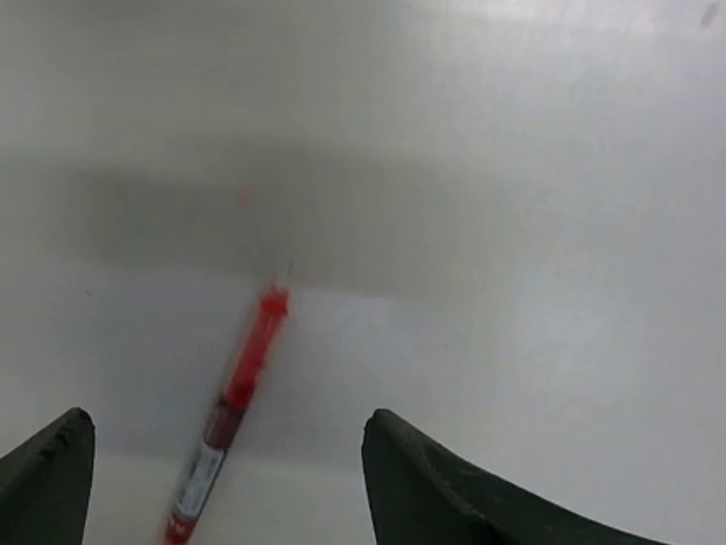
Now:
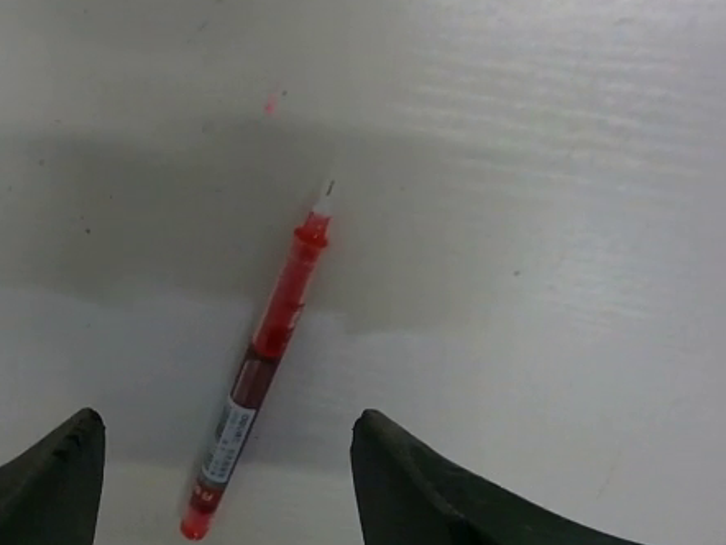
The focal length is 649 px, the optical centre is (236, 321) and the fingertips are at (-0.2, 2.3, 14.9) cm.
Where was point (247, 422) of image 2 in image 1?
[217, 463]
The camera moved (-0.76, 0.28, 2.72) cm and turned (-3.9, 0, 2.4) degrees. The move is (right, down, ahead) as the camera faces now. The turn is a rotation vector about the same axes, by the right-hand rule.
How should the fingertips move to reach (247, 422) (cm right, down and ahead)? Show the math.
Same point in image 1: (217, 463)
Lens distortion: small
With the camera's turn undone = (217, 463) rotated by (3.9, 0, -2.4) degrees = (222, 418)
Disparity in x = 222 - 247 = -25 px
Pixels from centre = 222 - 236 = -14 px
Depth = (focal length * move right - pixels from centre * move ahead) / disparity = (649 * (-0.76) - (-14) * 2.72) / (-25) = (-493.24 - (-38.08)) / (-25) = -455.16 / (-25) = 18.2 cm
Right of the camera = (x - centre x) * depth / focal length = (247 - 236) * 18.2 / 649 = 0.3 cm
Down from the camera = (y - centre y) * depth / focal length = (422 - 321) * 18.2 / 649 = 2.8 cm
From the fingertips = (right, down, depth) - fingertips = (0.3, 2.8, 18.2) - (-0.2, 2.3, 14.9) = (0.5, 0.5, 3.3) cm
Would the fingertips close on that exact spot? no
